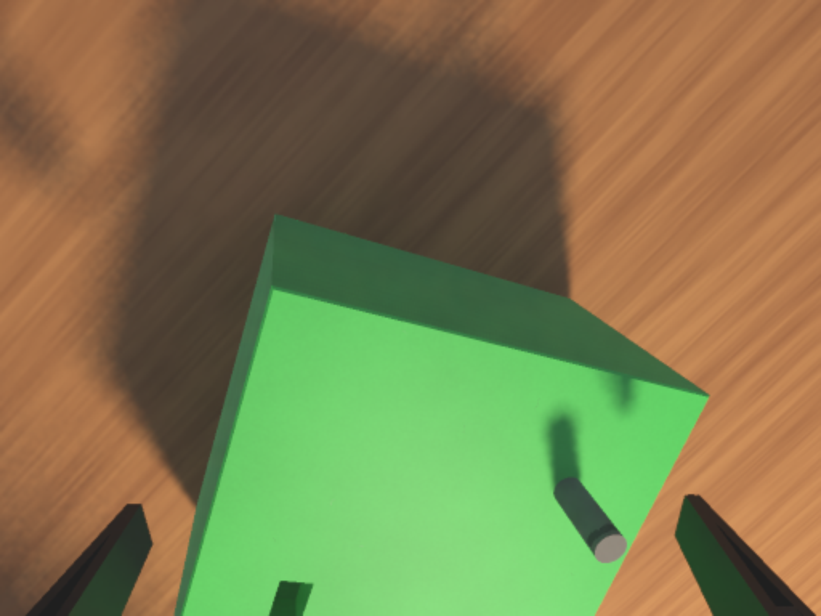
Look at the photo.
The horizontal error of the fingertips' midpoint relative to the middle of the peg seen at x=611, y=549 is 38 millimeters.
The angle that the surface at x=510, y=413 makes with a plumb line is 90 degrees.
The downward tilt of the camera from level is 67 degrees.
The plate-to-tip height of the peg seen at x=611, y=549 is 19 millimeters.
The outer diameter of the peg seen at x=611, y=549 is 7 millimeters.
